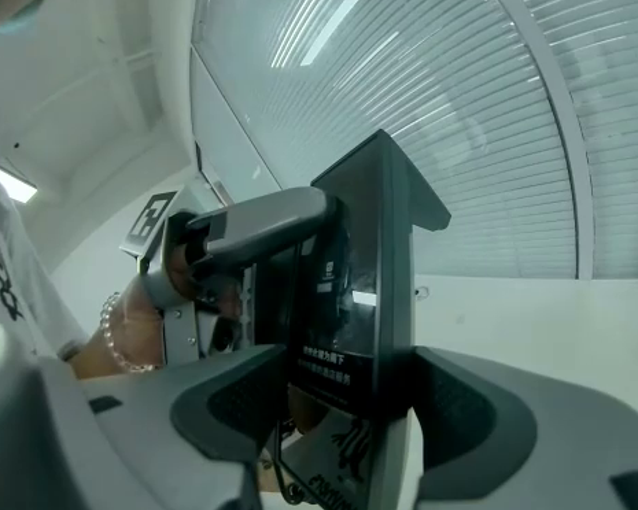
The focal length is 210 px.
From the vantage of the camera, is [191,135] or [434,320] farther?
[191,135]

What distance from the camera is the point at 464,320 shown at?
0.416 metres

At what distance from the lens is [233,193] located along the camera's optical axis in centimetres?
188.5

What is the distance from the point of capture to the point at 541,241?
320 mm

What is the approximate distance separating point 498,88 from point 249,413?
1.800 ft

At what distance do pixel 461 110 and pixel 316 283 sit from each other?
0.470 metres

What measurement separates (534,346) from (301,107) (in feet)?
3.051

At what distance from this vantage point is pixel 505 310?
35.1cm

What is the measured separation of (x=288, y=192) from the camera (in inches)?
4.56

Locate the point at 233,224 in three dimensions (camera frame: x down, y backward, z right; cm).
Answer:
(-1.8, -12.1, -5.1)

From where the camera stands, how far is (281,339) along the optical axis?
13.6 centimetres

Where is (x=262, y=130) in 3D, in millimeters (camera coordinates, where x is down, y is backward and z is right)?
(-580, -897, -281)

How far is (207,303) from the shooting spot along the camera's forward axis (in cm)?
14.5

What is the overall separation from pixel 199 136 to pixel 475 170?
220.5 centimetres

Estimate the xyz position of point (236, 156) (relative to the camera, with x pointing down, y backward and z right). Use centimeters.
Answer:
(-65.4, -131.6, -57.3)

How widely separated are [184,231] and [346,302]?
13.0 cm

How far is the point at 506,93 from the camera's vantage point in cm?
22.5

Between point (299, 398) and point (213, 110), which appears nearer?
point (299, 398)

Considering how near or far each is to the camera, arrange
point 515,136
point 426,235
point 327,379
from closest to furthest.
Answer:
point 327,379 < point 515,136 < point 426,235

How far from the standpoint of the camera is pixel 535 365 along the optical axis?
0.227 metres

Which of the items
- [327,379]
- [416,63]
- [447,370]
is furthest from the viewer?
[416,63]

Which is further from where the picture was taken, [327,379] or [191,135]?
[191,135]

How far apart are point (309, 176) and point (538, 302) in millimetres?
883
